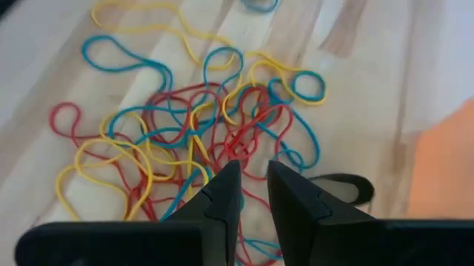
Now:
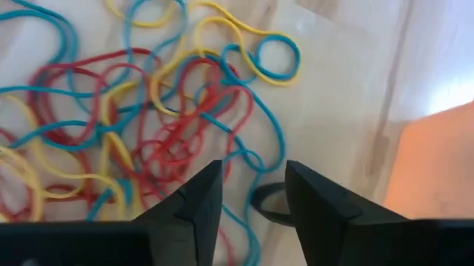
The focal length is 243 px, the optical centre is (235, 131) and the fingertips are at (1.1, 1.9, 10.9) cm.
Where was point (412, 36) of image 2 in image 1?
[416, 66]
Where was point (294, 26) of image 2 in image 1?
[319, 65]
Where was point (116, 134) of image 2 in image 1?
[198, 137]
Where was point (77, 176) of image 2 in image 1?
[176, 163]
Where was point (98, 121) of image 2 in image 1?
[187, 127]
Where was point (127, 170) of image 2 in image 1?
[205, 162]
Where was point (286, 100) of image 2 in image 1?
[318, 115]
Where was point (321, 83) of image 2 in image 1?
[344, 103]
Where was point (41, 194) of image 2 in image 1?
[151, 176]
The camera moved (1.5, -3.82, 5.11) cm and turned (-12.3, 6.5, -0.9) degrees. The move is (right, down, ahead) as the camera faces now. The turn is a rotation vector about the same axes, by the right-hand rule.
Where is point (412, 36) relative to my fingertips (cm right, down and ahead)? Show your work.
In image 1: (416, 66)
Lens distortion: small
Without the rotation = (416, 66) rotated by (12.3, -6.5, 0.9) degrees = (390, 16)
Disparity in x = 390 - 412 = -22 px
Pixels from centre = 390 - 235 = 155 px
Depth = (focal length × move right - pixels from centre × move ahead) / disparity = (243 × 1.5 - 155 × 5.11) / (-22) = (364.5 - 792.05) / (-22) = -427.55 / (-22) = 19.4 cm
Right of the camera ≈ 14.3 cm
Down from the camera ≈ -7.8 cm
Offset = (right, down, depth) - fingertips = (14.3, -7.8, 19.4) - (1.1, 1.9, 10.9) = (13.2, -9.7, 8.5) cm
Between the fingers? no
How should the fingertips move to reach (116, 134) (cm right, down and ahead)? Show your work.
In image 1: (198, 137)
Lens distortion: small
Without the rotation = (198, 137) rotated by (12.3, -6.5, 0.9) degrees = (168, 83)
Disparity in x = 168 - 116 = 52 px
Pixels from centre = 168 - 235 = -67 px
Depth = (focal length × move right - pixels from centre × move ahead) / disparity = (243 × 1.5 - (-67) × 5.11) / 52 = (364.5 - (-342.37)) / 52 = 706.87 / 52 = 13.6 cm
Right of the camera = (x - centre x) × depth / focal length = (116 - 235) × 13.6 / 243 = -6.7 cm
Down from the camera = (y - centre y) × depth / focal length = (134 - 131) × 13.6 / 243 = 0.2 cm
Offset = (right, down, depth) - fingertips = (-6.7, 0.2, 13.6) - (1.1, 1.9, 10.9) = (-7.8, -1.7, 2.7) cm
Between the fingers? no
